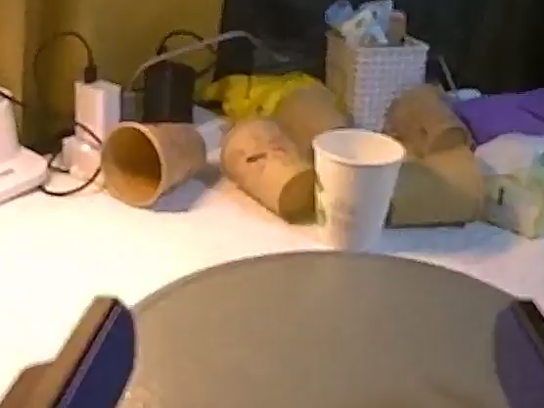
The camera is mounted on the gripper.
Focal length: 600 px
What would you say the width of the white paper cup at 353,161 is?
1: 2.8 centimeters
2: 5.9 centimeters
2
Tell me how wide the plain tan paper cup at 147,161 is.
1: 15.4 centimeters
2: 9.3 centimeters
2
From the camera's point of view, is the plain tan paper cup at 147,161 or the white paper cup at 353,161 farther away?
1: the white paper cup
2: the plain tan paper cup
2
